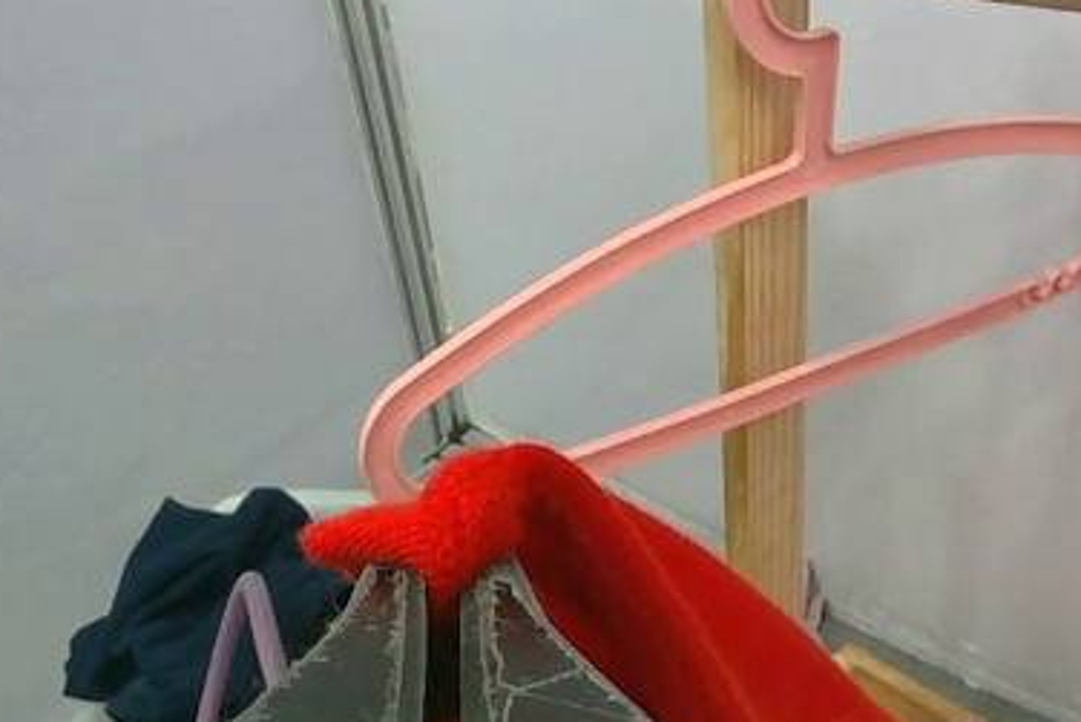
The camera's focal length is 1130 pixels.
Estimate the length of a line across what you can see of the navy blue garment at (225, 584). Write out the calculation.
True span ≈ 20.1 cm
Endpoints: (81, 698), (309, 519)
Apparent span = √((309 - 81)² + (698 - 519)²) = 290 px
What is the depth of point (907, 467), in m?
0.762
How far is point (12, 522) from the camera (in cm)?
90.3
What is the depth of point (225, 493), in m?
1.043
